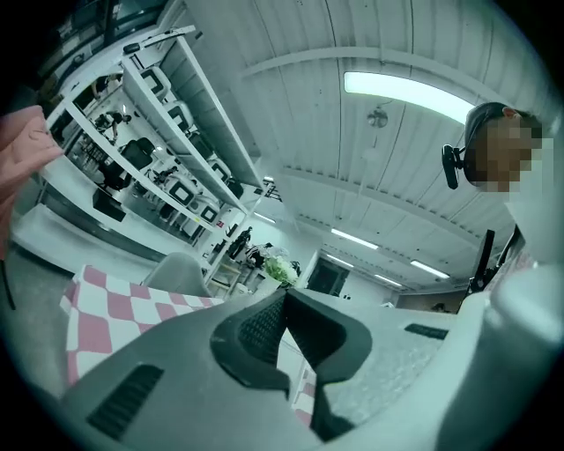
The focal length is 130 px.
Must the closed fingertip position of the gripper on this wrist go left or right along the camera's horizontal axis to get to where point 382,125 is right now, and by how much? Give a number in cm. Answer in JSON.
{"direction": "right", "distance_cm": 92.1}

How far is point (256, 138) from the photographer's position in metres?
2.201

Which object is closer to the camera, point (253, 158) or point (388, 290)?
point (253, 158)

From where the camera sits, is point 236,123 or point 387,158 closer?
point 387,158

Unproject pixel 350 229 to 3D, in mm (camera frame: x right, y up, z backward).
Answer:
(1997, -188, -3772)

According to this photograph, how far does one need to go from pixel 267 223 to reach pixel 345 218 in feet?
11.366

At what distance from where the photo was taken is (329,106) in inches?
53.70

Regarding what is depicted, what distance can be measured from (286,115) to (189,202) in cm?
191.6

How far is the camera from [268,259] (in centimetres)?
61.8

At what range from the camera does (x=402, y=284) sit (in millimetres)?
4006

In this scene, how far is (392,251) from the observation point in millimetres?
3406

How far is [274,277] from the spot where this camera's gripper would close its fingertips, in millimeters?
520

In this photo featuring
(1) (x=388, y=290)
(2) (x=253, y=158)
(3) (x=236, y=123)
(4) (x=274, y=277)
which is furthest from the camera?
(1) (x=388, y=290)

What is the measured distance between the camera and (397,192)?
1852 mm

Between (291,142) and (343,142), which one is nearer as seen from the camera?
(343,142)

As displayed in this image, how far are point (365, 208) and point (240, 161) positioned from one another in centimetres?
262.8

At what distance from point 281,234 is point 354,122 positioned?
4628 mm

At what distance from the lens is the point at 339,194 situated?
277.1cm

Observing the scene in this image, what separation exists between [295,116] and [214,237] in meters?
2.216

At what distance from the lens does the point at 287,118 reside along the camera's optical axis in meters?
1.841

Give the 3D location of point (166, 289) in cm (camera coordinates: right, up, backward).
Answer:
(-67.3, -37.9, -56.9)

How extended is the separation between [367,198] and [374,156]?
0.952 meters

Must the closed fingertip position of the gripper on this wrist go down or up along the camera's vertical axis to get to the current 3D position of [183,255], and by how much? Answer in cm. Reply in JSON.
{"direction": "down", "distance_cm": 15.3}

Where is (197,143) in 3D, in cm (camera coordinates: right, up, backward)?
(-80.7, 75.4, -101.5)

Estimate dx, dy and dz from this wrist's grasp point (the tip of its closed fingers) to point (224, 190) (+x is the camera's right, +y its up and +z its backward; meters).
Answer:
(-0.661, 0.411, -1.261)

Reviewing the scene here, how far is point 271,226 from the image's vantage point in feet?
18.953

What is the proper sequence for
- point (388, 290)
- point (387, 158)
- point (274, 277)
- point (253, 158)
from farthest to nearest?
1. point (388, 290)
2. point (253, 158)
3. point (387, 158)
4. point (274, 277)
